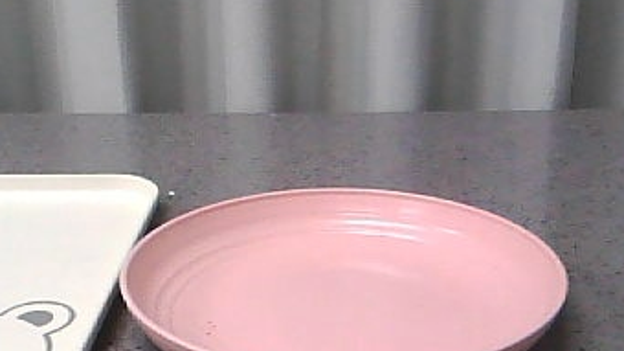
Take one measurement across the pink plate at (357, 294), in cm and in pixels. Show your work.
Actual size ≈ 18.4 cm
Opposite edges: (123, 294), (564, 294)
Size in pixels = 564 - 123 = 441 px
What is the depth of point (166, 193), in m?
0.584
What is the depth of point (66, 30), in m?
0.777
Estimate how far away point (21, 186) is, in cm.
56.9
